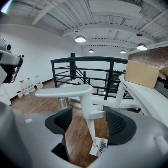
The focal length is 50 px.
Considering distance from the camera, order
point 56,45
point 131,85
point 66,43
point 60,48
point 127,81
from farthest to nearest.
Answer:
point 66,43
point 60,48
point 56,45
point 127,81
point 131,85

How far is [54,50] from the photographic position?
2308 millimetres

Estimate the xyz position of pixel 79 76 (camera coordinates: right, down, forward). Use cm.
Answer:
(-9.7, -15.9, 106.1)

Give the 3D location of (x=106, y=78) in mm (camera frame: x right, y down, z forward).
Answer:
(2940, -741, 5973)

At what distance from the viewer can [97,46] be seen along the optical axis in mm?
4732

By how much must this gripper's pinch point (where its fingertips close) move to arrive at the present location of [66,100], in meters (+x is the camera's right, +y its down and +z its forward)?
(-0.325, 0.263, 0.775)

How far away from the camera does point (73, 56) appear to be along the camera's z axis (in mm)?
1961

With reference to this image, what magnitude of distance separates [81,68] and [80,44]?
552.2cm

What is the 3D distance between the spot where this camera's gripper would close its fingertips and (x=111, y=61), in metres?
0.89

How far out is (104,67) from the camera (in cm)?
543.5

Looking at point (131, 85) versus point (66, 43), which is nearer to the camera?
point (131, 85)

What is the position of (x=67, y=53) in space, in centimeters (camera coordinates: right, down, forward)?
(-128.6, -230.3, 332.5)

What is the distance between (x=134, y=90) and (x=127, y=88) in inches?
4.74

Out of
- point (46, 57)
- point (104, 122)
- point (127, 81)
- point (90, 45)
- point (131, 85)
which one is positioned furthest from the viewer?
point (90, 45)

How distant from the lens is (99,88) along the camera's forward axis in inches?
38.83

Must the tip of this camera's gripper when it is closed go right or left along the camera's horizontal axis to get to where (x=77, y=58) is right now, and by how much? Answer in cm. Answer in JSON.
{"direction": "left", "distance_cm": 14.6}

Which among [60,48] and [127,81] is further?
[60,48]

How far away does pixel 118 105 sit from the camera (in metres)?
0.45

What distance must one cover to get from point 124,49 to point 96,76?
185.99 inches

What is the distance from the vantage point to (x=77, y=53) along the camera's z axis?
4709 millimetres

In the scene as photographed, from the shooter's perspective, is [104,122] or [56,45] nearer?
[104,122]

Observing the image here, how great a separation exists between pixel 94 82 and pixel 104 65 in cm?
264.1

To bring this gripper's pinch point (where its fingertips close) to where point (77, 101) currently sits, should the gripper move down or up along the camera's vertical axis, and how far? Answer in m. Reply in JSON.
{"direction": "down", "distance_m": 0.385}

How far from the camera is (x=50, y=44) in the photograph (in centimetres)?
191.4

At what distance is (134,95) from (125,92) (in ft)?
19.00

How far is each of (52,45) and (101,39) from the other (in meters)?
3.64

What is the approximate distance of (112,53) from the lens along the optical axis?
4.53 m
